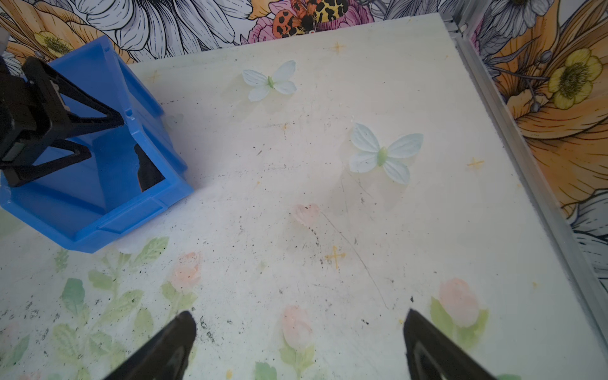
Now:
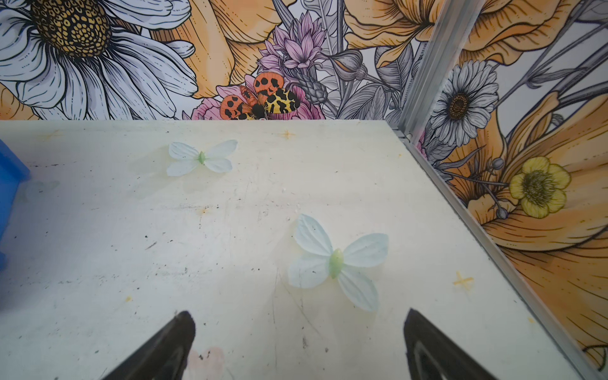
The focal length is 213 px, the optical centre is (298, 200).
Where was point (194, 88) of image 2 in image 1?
[249, 10]
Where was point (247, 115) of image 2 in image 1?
[297, 29]
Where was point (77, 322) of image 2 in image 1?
[237, 194]
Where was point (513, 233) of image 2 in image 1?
[539, 124]
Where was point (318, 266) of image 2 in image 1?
[369, 159]
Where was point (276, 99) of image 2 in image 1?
[325, 6]
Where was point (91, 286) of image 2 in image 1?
[235, 176]
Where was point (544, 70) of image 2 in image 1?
out of view
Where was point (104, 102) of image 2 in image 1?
[178, 36]
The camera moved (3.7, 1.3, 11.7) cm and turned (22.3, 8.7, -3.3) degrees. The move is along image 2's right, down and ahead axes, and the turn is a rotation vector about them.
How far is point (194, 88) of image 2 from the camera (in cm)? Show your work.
In image 1: (249, 10)
Lens distortion: small, but non-square pixels can throw off triangulation
Estimated depth ~ 38.6 cm
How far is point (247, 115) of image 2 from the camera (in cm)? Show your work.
In image 1: (297, 29)
Lens distortion: small, but non-square pixels can throw off triangulation
Estimated depth ~ 43.1 cm
